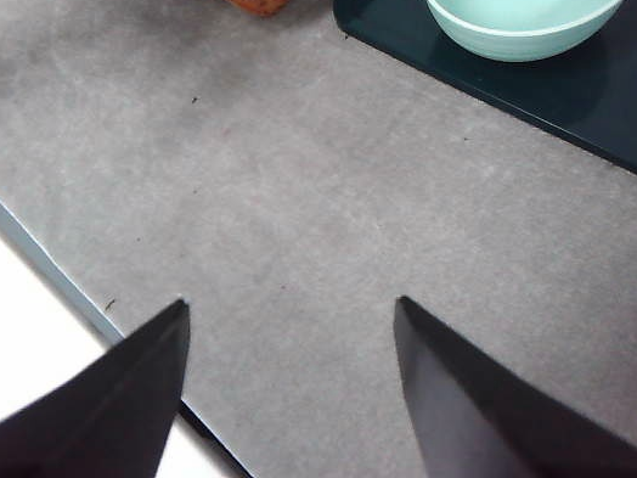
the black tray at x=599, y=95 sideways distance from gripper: 18.1 centimeters to the right
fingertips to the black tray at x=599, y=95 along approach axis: 21.5 centimeters
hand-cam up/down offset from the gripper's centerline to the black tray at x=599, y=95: 0.4 centimeters up
